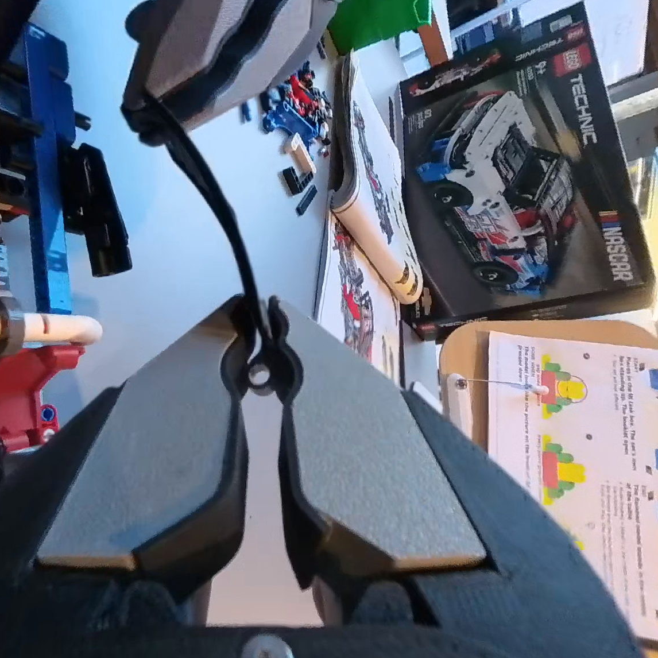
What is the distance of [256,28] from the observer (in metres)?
0.17

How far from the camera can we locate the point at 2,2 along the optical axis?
106 millimetres

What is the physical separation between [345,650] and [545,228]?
654 millimetres

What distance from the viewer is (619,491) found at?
505 millimetres

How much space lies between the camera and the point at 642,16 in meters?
3.00

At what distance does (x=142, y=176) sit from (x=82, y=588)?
235 mm

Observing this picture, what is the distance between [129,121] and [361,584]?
0.462 feet

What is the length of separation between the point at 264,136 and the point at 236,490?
14.01 inches

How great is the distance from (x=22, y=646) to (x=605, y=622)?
0.07 meters

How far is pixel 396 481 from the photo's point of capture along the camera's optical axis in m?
0.08

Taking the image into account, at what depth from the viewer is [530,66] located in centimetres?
72.9

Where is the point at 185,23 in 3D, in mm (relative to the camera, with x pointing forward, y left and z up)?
(133, 43, 88)

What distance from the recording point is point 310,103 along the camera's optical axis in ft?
1.49

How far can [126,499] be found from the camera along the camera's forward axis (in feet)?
0.22

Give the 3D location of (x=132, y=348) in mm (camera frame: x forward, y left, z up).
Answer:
(218, 99, -10)

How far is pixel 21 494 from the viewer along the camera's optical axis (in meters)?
0.07

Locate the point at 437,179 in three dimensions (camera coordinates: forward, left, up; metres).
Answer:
(0.733, -0.155, 0.221)

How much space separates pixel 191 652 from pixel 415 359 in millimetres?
622
